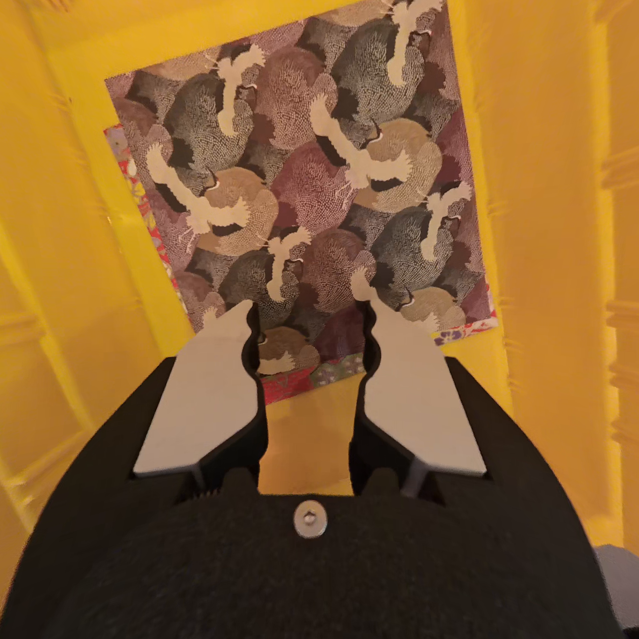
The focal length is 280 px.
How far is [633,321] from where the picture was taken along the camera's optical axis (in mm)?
93

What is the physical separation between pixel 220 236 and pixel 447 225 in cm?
11.3

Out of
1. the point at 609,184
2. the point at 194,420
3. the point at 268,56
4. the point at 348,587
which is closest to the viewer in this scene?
the point at 348,587

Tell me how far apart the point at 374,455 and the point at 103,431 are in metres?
0.067

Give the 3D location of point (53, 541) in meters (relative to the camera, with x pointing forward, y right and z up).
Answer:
(0.048, -0.047, -0.039)

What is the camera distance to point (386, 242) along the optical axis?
0.467ft

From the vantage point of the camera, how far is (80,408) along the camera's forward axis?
104 mm

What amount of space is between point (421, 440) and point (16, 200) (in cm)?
15.3

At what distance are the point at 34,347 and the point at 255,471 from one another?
11.6 cm

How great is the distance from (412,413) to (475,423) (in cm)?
1.5

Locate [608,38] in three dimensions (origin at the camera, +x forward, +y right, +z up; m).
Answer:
(0.083, 0.082, 0.080)

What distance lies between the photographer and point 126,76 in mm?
126

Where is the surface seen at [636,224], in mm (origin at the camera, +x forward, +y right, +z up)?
(87, 95, 29)

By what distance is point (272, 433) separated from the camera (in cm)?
16.0

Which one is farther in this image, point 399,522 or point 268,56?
point 268,56

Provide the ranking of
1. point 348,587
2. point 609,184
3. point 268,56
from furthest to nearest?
point 268,56 > point 609,184 > point 348,587

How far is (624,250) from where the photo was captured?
0.091 m

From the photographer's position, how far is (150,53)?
125 millimetres

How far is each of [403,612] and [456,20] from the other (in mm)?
198

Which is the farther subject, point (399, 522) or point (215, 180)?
point (215, 180)

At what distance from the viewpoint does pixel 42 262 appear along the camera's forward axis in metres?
0.103

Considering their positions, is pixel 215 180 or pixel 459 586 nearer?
pixel 459 586

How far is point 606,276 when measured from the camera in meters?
0.098
